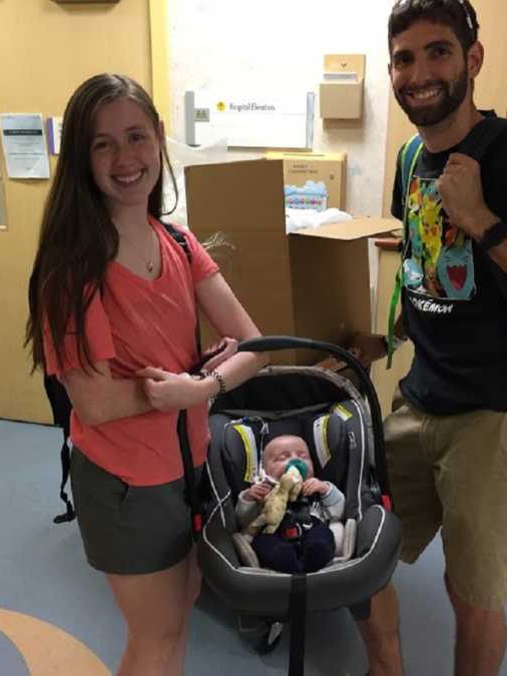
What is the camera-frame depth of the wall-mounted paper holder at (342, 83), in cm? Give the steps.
Edges: (342, 53), (342, 121)
Physical size across the view ~ 27.5 cm
Apparent size = 121 - 53 = 68 px
Focal length ~ 650 px
Distance = focal length * physical size / apparent size = 650 * 27.5 / 68 = 262.9 cm
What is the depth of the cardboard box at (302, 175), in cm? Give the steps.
Edges: (265, 156), (346, 156)
Physical size across the view ~ 33.8 cm
Apparent size = 346 - 265 = 81 px
Distance = focal length * physical size / apparent size = 650 * 33.8 / 81 = 271.2 cm
